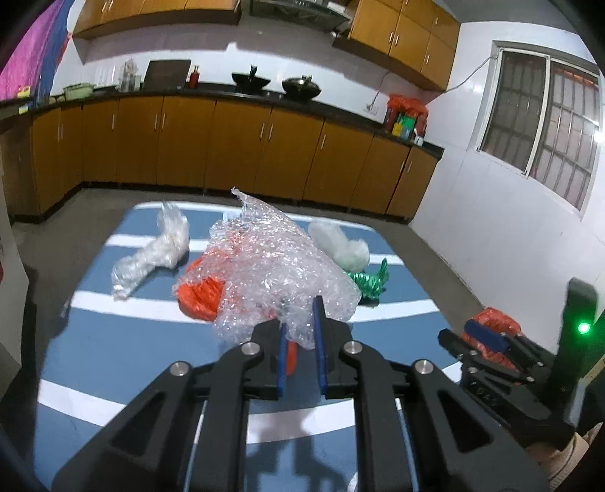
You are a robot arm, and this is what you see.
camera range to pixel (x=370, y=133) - 1561 millimetres
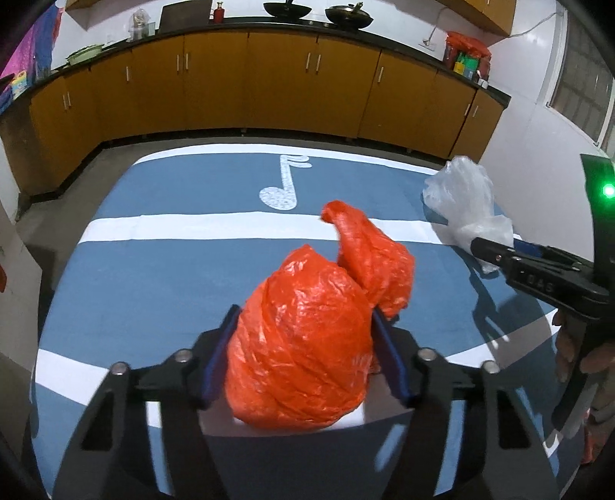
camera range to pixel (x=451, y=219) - 198 millimetres
